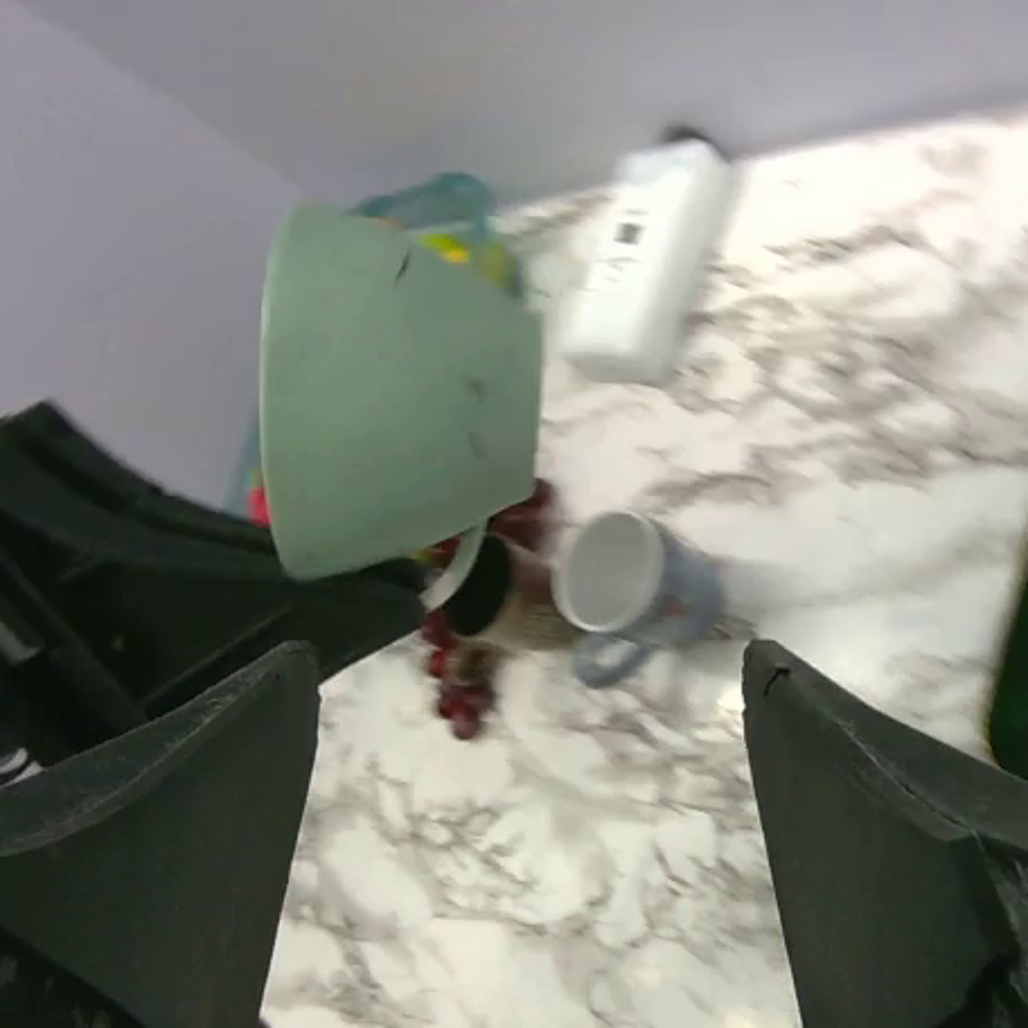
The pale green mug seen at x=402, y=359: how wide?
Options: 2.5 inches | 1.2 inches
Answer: 2.5 inches
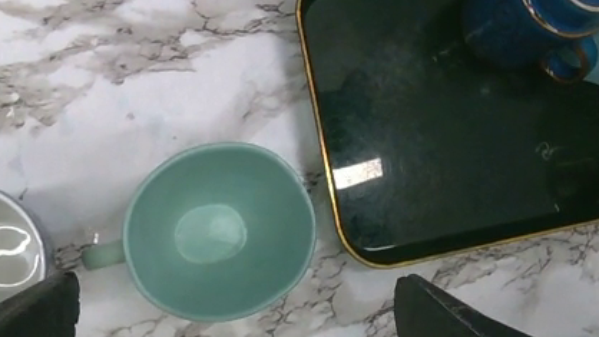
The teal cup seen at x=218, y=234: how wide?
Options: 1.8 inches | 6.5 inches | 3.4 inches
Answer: 3.4 inches
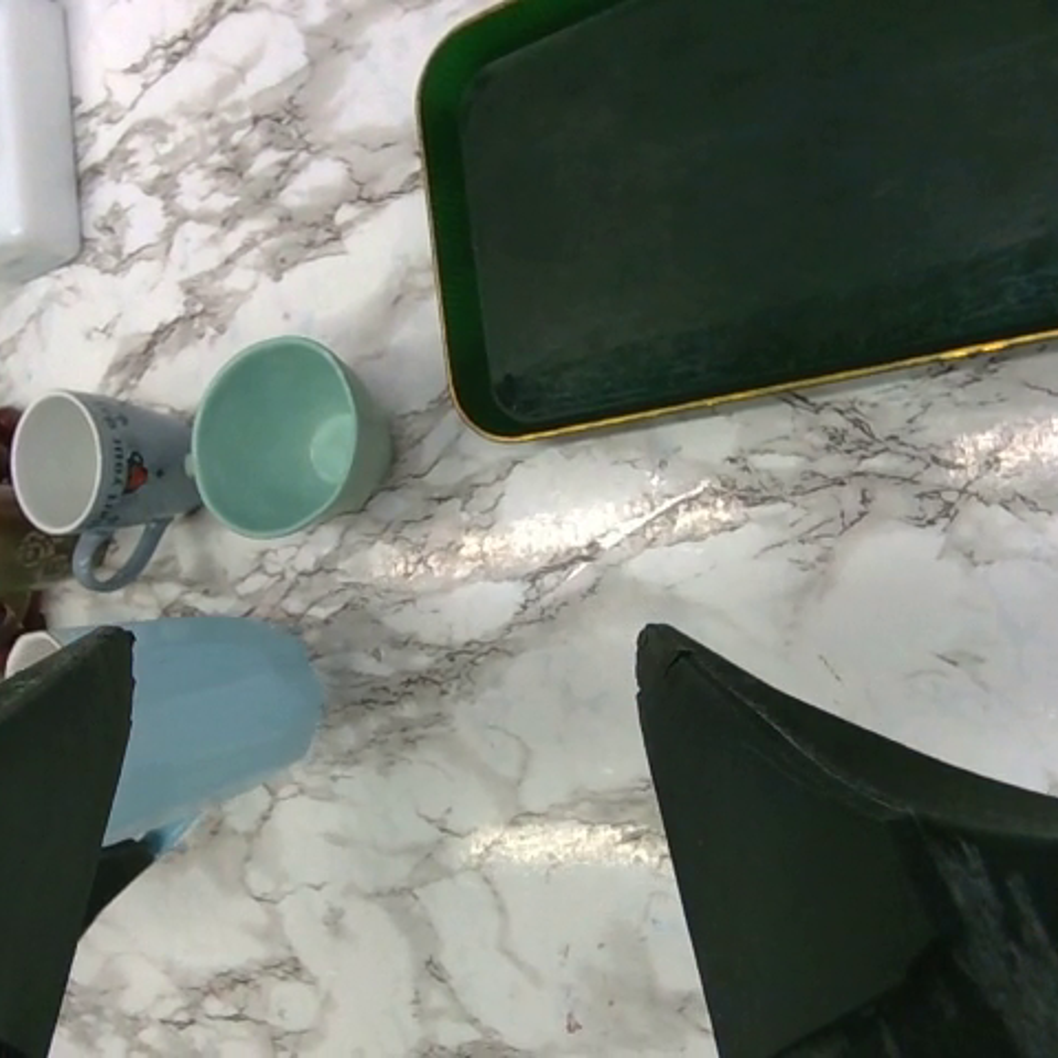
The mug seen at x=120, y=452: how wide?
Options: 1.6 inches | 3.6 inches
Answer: 3.6 inches
